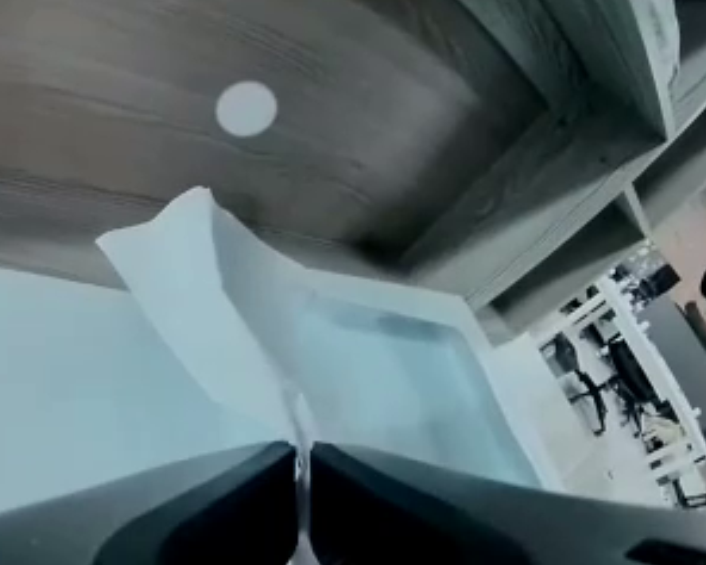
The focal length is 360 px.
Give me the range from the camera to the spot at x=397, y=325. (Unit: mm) Roughly 378 mm from the viewpoint.
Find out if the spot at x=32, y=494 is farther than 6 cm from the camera Yes.
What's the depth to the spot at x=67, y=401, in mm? Depth: 159 mm.
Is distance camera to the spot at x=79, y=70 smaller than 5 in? No.
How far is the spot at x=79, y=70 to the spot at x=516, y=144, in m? That's roughly 0.45 m.
